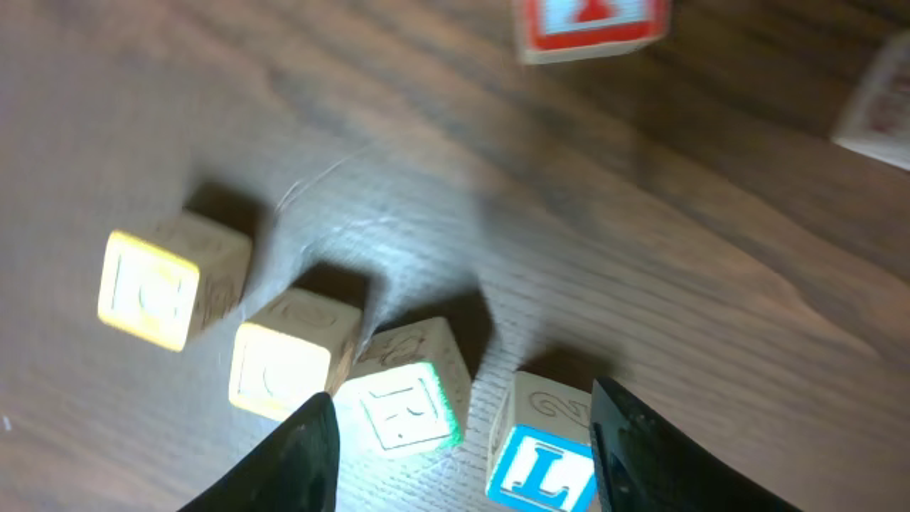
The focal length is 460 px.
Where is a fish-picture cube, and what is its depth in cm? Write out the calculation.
Location: (408, 383)
Edges: (393, 330), (426, 450)
Span in pixels = √((426 - 393)² + (450 - 330)²) = 124 px
Actual span ≈ 4.0 cm
Distance from the camera = focal length × actual span / span in pixels = 460 × 4.0 / 124 = 14.8 cm
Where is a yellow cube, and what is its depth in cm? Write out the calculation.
Location: (175, 265)
Edges: (146, 338), (195, 215)
Span in pixels = √((195 - 146)² + (338 - 215)²) = 132 px
Actual span ≈ 4.2 cm
Distance from the camera = focal length × actual span / span in pixels = 460 × 4.2 / 132 = 14.6 cm
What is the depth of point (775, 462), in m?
0.160
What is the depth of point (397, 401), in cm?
13.7
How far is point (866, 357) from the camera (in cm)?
14.5
